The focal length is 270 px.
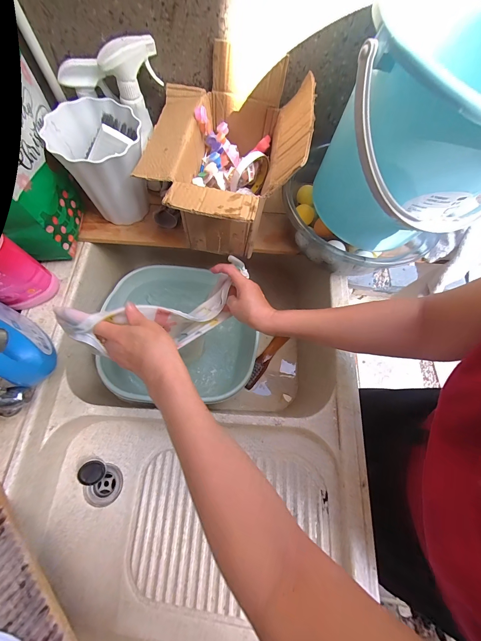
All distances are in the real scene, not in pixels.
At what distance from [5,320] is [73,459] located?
0.284m

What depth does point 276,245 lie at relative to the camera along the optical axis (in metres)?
0.546

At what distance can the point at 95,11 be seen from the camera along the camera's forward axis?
1.263 ft

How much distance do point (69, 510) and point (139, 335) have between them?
0.392 metres

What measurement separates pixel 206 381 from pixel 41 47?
65.9cm

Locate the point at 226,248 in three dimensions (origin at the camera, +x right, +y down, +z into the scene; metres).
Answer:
(-0.027, -0.135, 0.504)

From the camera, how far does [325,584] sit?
0.189 m

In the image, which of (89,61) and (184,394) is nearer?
(184,394)

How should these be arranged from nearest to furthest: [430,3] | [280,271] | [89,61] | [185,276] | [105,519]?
[430,3] < [89,61] < [105,519] < [185,276] < [280,271]

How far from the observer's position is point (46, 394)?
43.2 cm

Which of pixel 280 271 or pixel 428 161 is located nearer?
pixel 428 161

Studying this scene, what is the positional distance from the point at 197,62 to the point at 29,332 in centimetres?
49.3

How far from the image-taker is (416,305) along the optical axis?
0.333 metres

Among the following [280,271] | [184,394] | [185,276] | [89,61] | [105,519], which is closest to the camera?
[184,394]

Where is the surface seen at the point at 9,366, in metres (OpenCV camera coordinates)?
(-0.294, 0.059, 0.340)

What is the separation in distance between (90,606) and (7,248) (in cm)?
55.2

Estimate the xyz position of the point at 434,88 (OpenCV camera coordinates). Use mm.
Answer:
(172, -205, 237)

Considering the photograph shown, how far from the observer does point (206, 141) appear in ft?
1.581

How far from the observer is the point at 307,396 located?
25.64 inches

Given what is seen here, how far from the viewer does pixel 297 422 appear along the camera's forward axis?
1.470 ft

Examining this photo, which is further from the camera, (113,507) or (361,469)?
(113,507)

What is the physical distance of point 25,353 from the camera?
1.205 ft

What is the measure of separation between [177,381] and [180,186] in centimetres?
25.7
